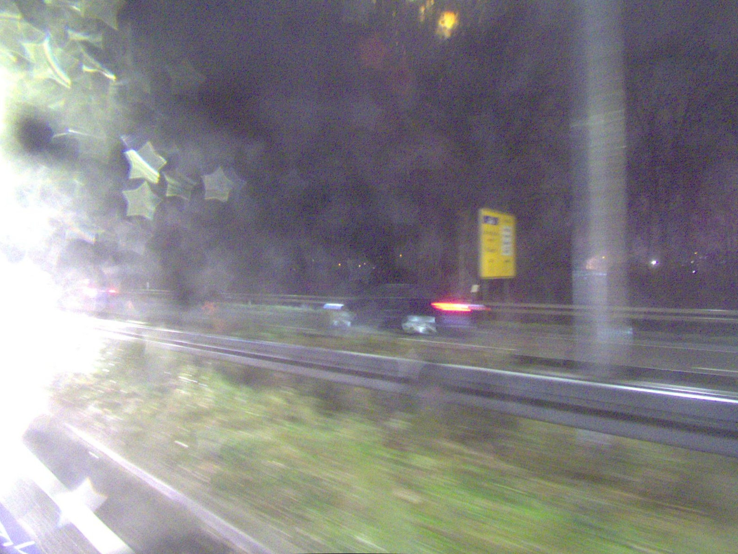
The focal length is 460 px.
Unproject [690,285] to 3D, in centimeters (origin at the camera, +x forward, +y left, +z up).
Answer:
(1432, -975, -25)

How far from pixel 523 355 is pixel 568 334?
15.4 ft

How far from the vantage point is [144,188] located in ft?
246

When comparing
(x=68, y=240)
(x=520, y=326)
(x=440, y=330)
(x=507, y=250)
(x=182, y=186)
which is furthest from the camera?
(x=182, y=186)

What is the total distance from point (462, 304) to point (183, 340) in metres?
7.14

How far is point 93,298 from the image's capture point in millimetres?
27780

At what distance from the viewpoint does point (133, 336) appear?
709 centimetres

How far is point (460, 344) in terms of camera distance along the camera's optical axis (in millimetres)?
10746

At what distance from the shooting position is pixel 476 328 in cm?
1117

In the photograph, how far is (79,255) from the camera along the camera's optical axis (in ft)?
173

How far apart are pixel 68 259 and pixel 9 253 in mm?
27740

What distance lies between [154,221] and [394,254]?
2356 inches

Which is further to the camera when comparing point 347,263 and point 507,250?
point 347,263

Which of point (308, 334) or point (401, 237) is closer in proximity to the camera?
point (308, 334)

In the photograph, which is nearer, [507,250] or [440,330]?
[440,330]

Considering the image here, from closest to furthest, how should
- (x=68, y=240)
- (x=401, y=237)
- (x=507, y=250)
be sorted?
1. (x=507, y=250)
2. (x=401, y=237)
3. (x=68, y=240)

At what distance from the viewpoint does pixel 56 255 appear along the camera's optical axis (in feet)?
173

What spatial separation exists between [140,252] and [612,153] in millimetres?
40989

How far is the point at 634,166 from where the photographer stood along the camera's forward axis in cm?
3461

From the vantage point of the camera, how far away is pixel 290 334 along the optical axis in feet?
17.4

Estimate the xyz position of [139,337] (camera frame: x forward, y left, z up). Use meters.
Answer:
(6.82, 3.45, -0.89)

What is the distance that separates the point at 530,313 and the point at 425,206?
17.1 metres

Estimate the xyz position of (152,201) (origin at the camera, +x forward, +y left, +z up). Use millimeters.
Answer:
(76024, 36343, 12208)
